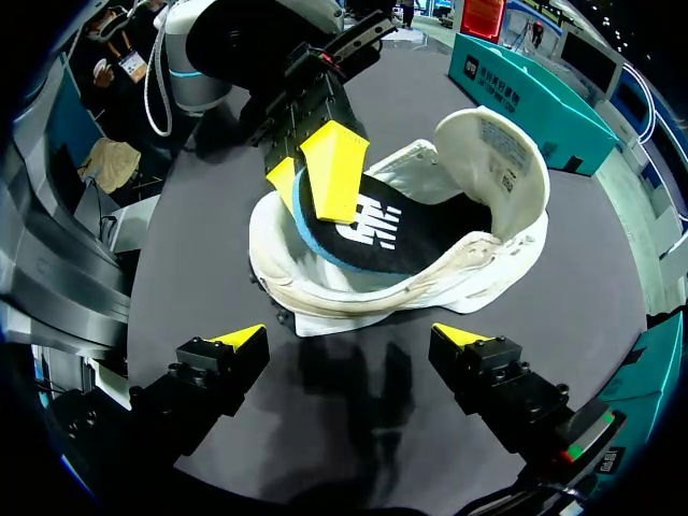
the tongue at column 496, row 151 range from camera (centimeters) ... 10
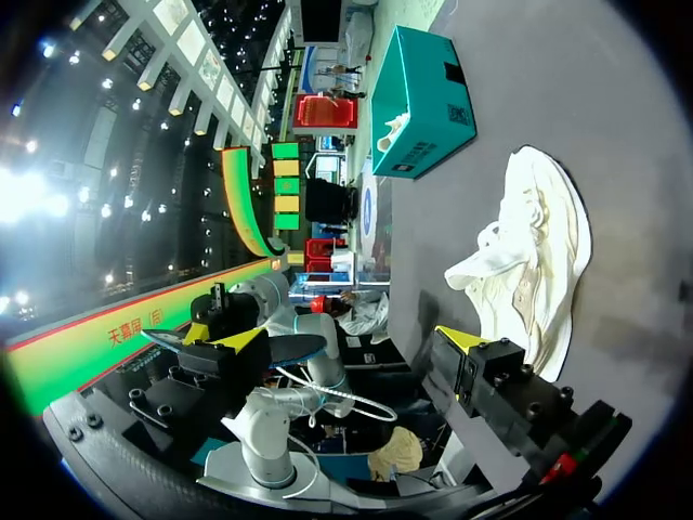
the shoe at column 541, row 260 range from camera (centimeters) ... 16
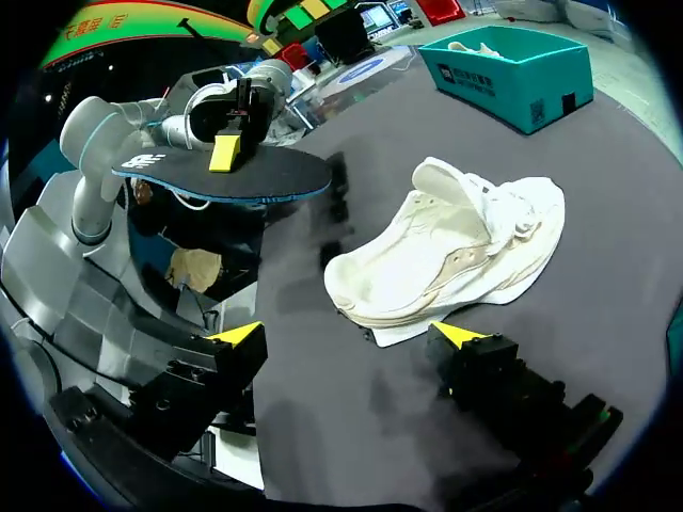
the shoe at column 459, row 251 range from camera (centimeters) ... 15
